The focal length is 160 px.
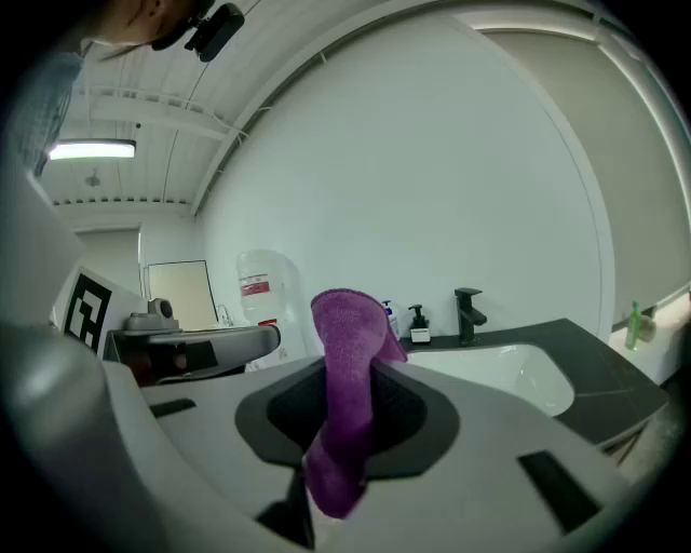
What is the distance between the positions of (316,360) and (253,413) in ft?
0.175

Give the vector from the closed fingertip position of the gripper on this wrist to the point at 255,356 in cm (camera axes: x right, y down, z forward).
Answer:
(-6.5, 1.0, 0.3)

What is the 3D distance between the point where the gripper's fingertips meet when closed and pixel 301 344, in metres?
0.982

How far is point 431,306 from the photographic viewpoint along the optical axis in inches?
23.50

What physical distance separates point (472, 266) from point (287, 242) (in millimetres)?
968

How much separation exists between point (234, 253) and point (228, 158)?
1.259 meters

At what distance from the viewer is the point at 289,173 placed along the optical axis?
917 mm

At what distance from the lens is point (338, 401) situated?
7.8cm

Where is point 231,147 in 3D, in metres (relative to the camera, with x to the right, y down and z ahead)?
(-1.320, -1.469, 1.326)

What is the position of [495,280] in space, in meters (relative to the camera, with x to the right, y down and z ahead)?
(0.527, 0.014, 0.465)

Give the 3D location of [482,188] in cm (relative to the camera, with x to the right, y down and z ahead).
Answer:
(48.7, -31.9, 44.8)

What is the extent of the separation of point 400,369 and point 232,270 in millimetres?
1860

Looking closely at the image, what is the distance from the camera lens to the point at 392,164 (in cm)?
60.5

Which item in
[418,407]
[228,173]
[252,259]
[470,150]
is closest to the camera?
[418,407]

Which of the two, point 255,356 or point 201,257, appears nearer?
point 255,356

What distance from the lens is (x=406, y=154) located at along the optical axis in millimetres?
569

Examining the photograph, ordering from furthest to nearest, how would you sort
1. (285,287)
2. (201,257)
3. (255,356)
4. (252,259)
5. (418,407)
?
1. (201,257)
2. (285,287)
3. (252,259)
4. (255,356)
5. (418,407)

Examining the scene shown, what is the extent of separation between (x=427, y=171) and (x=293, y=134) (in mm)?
952

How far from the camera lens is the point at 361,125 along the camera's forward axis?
2.112 ft

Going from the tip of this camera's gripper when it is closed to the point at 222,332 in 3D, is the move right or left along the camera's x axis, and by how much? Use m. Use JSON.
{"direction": "left", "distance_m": 0.078}

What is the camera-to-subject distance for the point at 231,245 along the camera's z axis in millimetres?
1446

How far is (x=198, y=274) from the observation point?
6.624ft

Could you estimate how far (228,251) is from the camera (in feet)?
4.923

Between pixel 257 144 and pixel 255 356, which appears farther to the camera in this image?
pixel 257 144

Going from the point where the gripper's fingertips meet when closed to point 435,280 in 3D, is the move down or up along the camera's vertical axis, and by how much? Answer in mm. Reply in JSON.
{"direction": "up", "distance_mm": 38}

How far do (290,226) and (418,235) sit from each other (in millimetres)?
732

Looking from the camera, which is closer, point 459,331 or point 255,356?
point 255,356
